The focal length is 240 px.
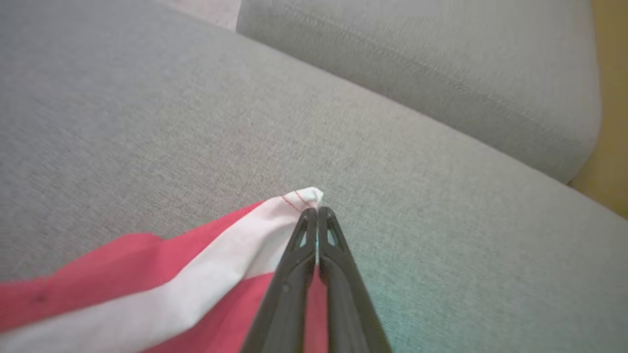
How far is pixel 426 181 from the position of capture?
0.17m

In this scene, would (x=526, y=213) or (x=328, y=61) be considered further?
(x=328, y=61)

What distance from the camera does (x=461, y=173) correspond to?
0.603ft

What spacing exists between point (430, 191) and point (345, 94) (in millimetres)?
103

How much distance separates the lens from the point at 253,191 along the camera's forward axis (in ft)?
0.49

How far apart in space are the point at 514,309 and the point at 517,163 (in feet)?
0.43

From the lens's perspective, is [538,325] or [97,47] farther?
[97,47]

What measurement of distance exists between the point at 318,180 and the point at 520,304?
5.81 inches

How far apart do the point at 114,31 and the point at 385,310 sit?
0.30 meters

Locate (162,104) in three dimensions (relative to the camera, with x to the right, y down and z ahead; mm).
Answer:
(-107, -65, 168)

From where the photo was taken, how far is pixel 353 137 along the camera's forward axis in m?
0.18

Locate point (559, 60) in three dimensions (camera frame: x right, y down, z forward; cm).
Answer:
(33.0, -18.3, 30.6)

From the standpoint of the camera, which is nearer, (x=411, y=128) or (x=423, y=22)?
(x=411, y=128)

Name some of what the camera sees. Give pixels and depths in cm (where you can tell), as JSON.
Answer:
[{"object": "leg hem", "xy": [306, 198]}, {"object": "grey back cushion", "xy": [442, 74], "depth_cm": 29.3}]

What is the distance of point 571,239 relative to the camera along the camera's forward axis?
0.587 feet

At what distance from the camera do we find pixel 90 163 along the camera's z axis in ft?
0.47

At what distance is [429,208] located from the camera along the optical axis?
0.535 ft

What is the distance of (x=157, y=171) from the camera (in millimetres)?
145
